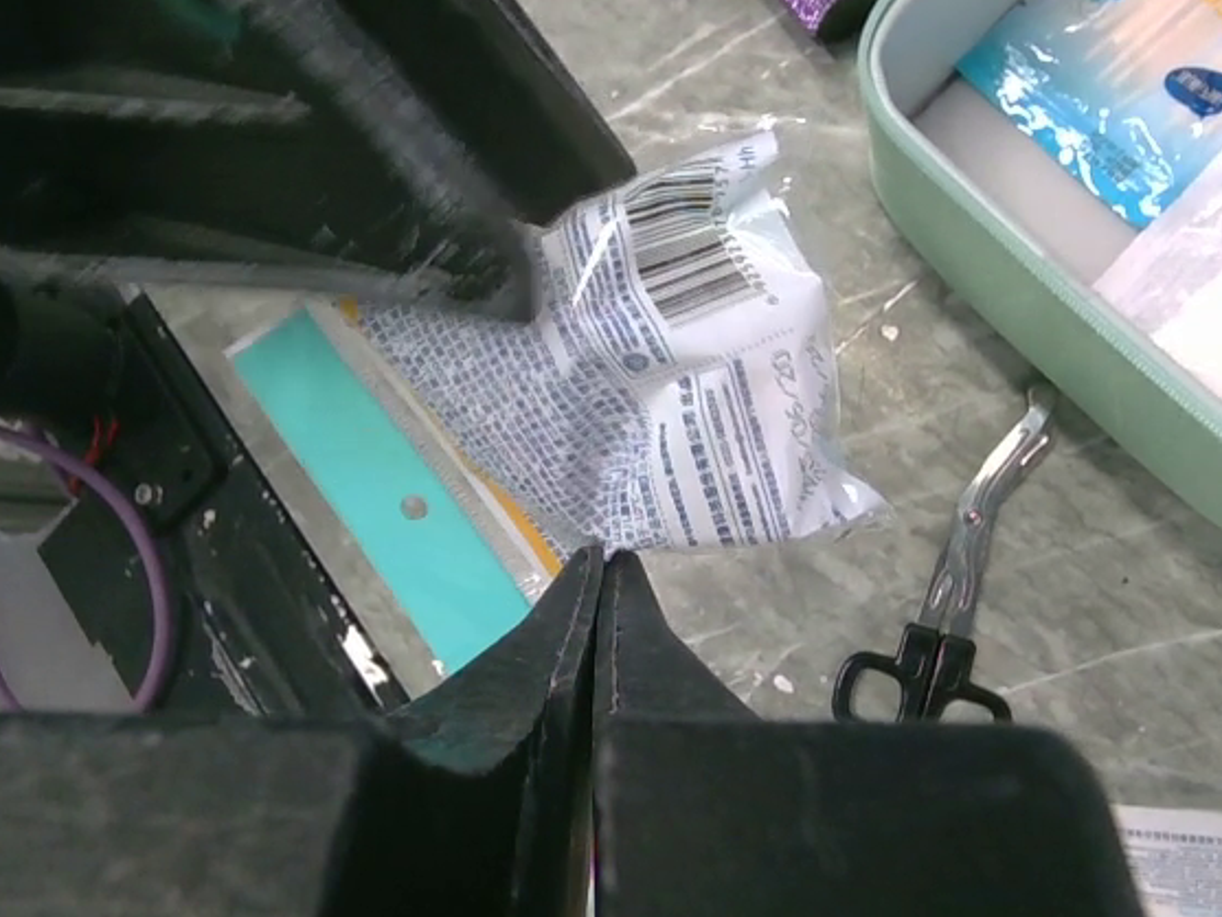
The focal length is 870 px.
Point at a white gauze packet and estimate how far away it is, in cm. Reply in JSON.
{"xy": [657, 413], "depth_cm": 12.6}
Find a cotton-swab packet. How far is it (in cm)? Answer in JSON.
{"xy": [1155, 49], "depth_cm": 30.3}
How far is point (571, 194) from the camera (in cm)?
13.7
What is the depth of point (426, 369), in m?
0.133
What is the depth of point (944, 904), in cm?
3.0
